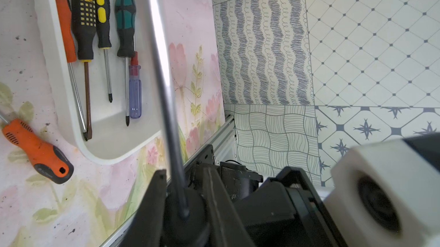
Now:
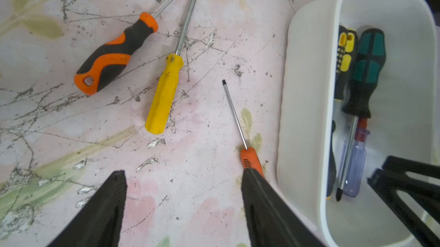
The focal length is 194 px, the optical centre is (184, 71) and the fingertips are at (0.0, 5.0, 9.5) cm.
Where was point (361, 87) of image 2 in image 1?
[123, 33]
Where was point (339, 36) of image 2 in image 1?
out of view
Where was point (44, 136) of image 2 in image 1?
out of view
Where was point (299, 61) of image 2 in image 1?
[43, 18]
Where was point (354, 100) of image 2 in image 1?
[122, 45]
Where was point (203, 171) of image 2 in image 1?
out of view
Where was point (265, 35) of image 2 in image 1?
out of view
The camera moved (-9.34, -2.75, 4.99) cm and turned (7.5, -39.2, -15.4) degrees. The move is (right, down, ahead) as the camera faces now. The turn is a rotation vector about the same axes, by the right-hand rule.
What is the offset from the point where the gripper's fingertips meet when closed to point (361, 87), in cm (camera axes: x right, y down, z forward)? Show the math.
Match in image 1: (123, 33)
Lens distortion: small
With the camera's turn undone = (123, 33) rotated by (-7.5, 39.2, 15.4) degrees = (269, 62)
Parallax in x = 269 - 361 = -92 px
Pixels from centre = 269 - 184 = 85 px
Depth = (focal length * move right - pixels from centre * move ahead) / parallax = (194 * (-9.34) - 85 * 4.99) / (-92) = (-1811.96 - 424.15) / (-92) = -2236.11 / (-92) = 24.3 cm
Right of the camera = (x - centre x) * depth / focal length = (361 - 184) * 24.3 / 194 = 22.2 cm
Down from the camera = (y - centre y) * depth / focal length = (87 - 71) * 24.3 / 194 = 2.0 cm
From the fingertips = (right, down, depth) - fingertips = (22.2, 2.0, 24.3) - (0.0, 5.0, 9.5) = (22.2, -3.0, 14.8) cm
Between the fingers? no
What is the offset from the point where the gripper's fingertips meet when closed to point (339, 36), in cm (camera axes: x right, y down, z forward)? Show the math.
Match in image 1: out of view, so can't triangulate
Depth by eye ~ 21.7 cm
Right of the camera ~ 17.4 cm
Down from the camera ~ -3.6 cm
From the fingertips = (right, down, depth) - fingertips = (17.4, -3.6, 21.7) - (0.0, 5.0, 9.5) = (17.4, -8.6, 12.2) cm
Between the fingers? no
